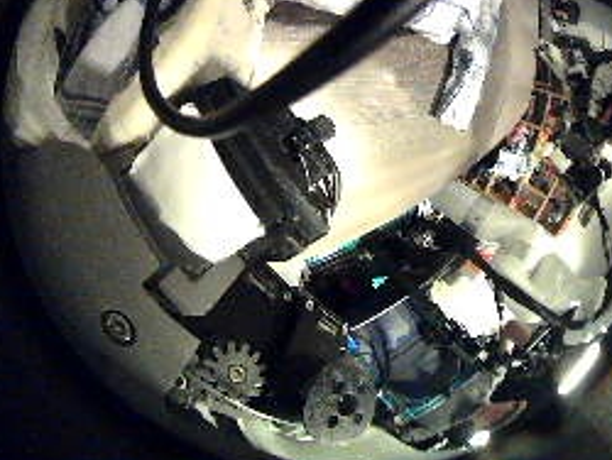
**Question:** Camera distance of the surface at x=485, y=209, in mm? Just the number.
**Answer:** 300

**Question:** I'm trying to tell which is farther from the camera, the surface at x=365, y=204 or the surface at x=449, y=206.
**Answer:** surface at x=449, y=206

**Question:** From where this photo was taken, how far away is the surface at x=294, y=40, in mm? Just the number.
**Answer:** 75

